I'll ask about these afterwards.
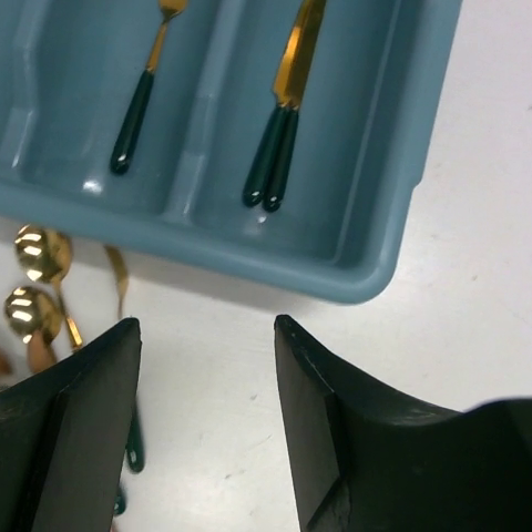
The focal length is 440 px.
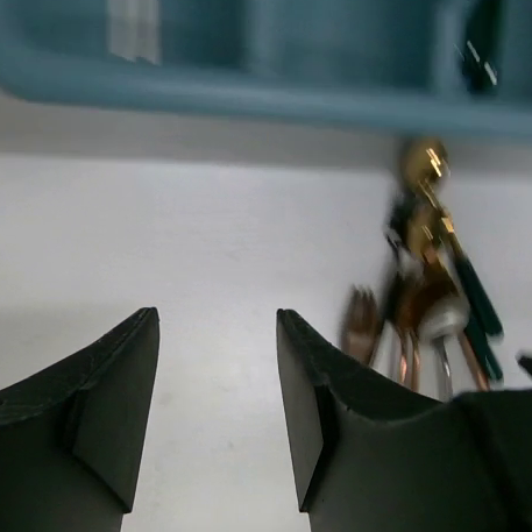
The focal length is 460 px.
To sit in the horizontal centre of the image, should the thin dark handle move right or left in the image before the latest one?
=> right
